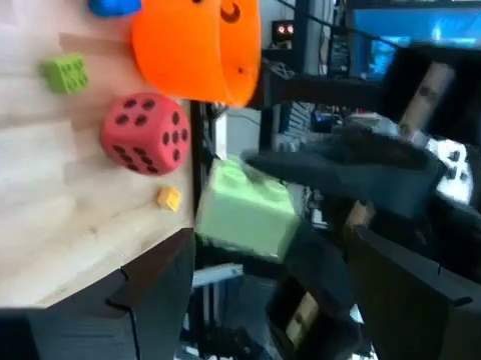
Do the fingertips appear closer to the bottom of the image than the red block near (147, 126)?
Yes.
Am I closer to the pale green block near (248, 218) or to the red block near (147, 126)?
The pale green block.
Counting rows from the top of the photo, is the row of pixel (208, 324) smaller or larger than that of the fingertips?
Larger.
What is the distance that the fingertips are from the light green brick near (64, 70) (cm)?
29.6 centimetres.
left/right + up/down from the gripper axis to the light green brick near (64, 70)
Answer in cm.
Left by 17.9 centimetres; up by 5.2 centimetres.
